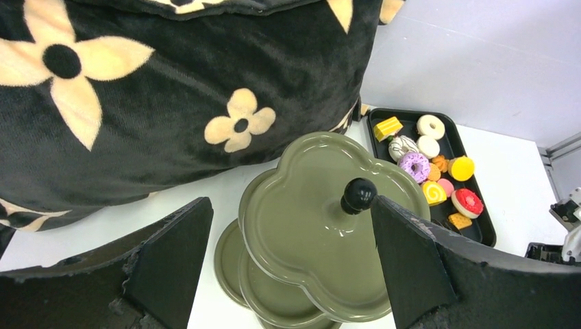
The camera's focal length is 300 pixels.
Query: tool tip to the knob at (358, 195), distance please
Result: approximately 121 millimeters
